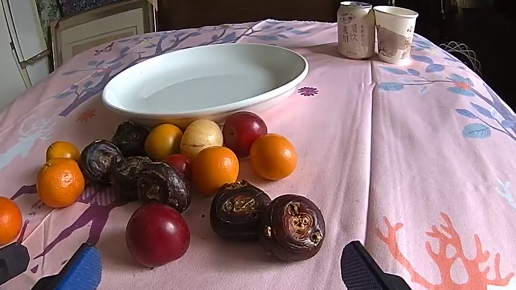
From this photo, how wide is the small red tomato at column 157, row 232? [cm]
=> 4.0
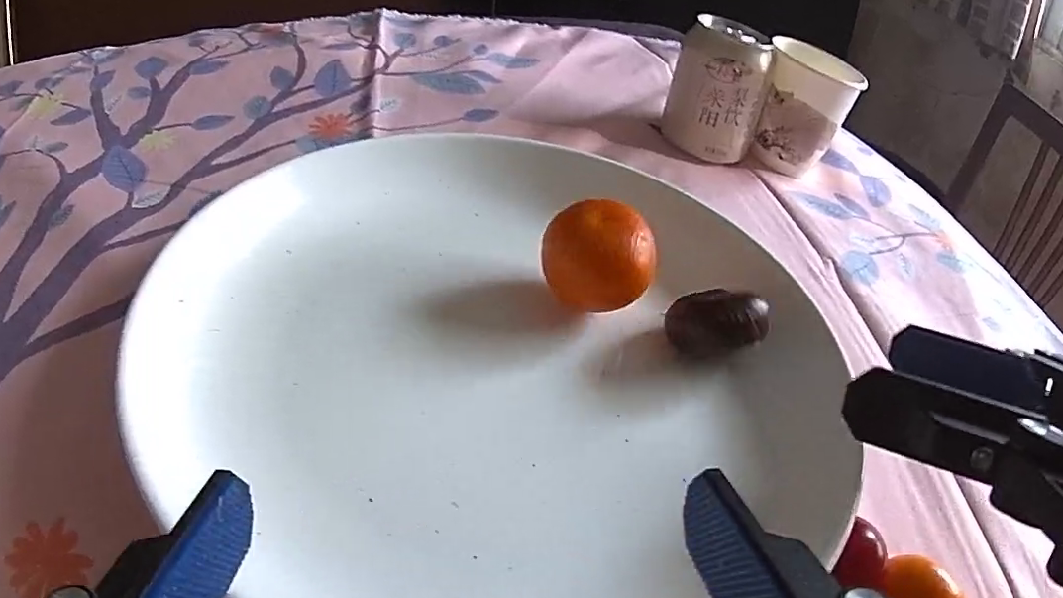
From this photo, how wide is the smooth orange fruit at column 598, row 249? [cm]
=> 4.3
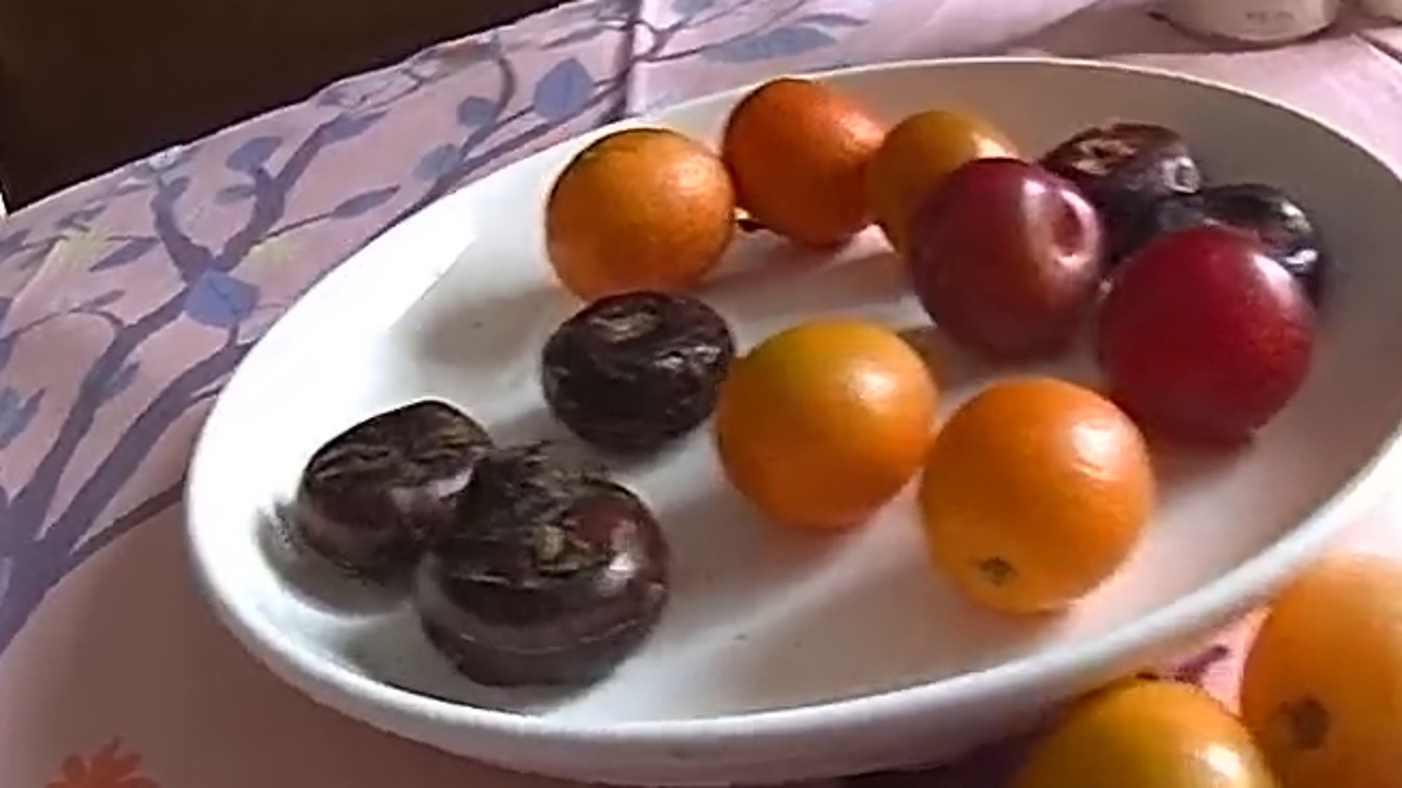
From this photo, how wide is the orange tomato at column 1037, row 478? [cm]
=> 3.6
